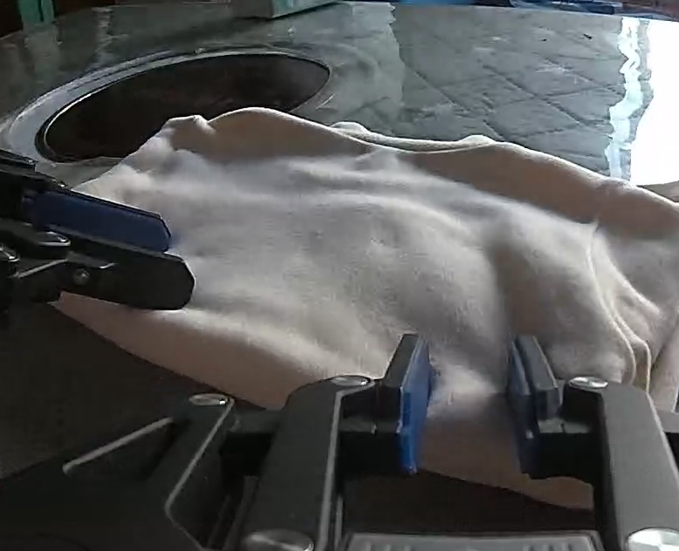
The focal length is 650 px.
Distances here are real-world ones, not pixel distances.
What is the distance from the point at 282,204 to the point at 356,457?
0.18 metres

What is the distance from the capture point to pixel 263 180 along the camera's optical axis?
0.29 meters

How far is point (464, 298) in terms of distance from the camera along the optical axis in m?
0.18

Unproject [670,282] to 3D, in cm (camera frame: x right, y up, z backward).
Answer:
(10.2, -0.4, -18.3)

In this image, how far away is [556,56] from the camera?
0.48 metres

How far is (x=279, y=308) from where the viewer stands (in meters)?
0.20

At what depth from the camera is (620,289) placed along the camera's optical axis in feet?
0.56

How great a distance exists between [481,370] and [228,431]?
89 mm

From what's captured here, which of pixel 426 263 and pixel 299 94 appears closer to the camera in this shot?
pixel 426 263

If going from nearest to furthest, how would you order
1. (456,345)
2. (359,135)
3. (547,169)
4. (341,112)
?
(456,345) → (547,169) → (359,135) → (341,112)

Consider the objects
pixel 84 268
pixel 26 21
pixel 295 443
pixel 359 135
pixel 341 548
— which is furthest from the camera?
pixel 26 21

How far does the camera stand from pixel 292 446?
3.28 inches

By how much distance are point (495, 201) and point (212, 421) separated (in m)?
0.18

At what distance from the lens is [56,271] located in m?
0.18

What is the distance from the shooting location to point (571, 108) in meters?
0.38

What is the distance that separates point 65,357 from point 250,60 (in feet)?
1.29

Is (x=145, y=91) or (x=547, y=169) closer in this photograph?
(x=547, y=169)

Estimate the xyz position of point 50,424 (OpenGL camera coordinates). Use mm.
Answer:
(-98, -51, -199)

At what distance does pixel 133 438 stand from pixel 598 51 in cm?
50.7

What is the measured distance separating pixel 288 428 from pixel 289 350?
0.08 metres

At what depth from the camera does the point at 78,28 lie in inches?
32.05

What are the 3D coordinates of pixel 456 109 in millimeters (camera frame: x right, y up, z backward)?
(72, 104, -393)

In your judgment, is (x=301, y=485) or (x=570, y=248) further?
(x=570, y=248)
